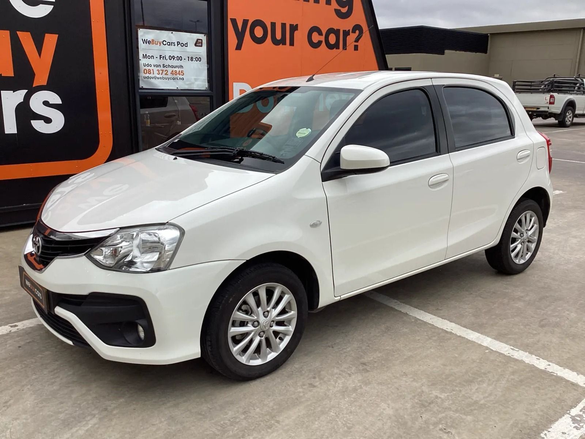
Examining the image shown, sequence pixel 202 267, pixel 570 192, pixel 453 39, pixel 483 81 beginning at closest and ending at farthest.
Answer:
pixel 202 267 < pixel 483 81 < pixel 570 192 < pixel 453 39

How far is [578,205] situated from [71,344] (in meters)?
7.50

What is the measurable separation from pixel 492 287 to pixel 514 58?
32.5 meters

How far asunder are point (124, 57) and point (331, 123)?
4043mm

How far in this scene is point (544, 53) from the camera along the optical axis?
103ft

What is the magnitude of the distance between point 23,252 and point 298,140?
1819mm

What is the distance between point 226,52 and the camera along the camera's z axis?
7238 millimetres

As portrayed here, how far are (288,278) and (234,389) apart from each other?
70cm

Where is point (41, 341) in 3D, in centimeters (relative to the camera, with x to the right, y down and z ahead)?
(-168, 82, 351)

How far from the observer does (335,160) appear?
326 centimetres

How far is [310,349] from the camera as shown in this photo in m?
3.47

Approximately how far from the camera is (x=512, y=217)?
4.52 meters

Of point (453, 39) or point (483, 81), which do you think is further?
point (453, 39)

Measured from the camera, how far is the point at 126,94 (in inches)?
255

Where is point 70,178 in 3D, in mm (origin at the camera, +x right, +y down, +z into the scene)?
(-1563, -287, 3688)

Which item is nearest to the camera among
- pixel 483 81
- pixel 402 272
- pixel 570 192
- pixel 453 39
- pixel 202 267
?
pixel 202 267

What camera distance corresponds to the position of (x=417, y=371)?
3.22 meters

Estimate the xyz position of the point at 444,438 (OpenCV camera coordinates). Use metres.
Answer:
(0.76, 1.09, 2.62)

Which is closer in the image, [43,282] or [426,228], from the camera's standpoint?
[43,282]

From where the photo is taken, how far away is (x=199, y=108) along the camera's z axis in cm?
734

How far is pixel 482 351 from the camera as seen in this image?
11.4ft

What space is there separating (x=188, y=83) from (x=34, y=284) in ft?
15.4

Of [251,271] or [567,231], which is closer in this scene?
[251,271]
